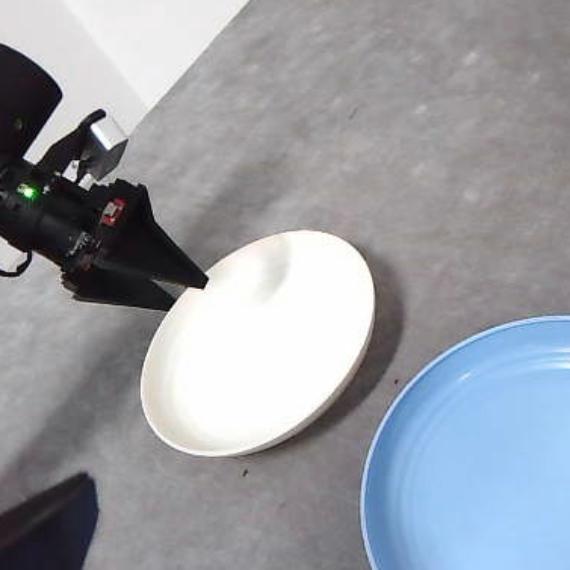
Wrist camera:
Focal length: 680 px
* **the blue plate at (561,498) relative to gripper:** right by 11.3 centimeters, down by 14.1 centimeters and forward by 19.8 centimeters
* **sideways alignment to the white plate at (260,342):** left by 6.6 centimeters
* **the white plate at (260,342) along-axis offset from the jaw tips:** 38.4 centimeters
